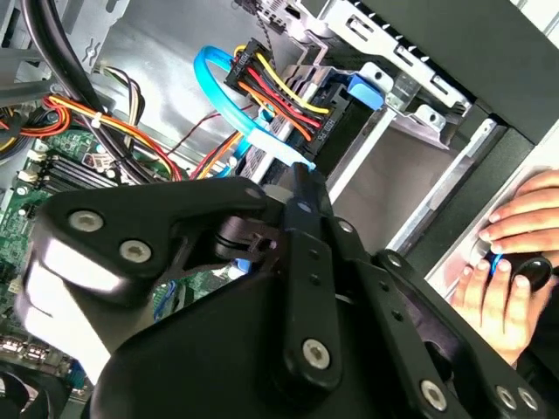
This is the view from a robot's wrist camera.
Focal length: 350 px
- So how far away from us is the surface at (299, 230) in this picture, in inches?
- Around 4.1 inches.
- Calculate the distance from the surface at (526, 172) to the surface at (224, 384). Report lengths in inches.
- I'd say 16.6 inches.
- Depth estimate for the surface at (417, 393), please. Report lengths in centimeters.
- Its depth is about 6.2 centimeters.
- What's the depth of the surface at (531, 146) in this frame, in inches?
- About 6.5 inches.
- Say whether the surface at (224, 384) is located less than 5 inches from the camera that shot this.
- Yes.
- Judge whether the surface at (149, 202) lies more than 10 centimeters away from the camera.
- No.
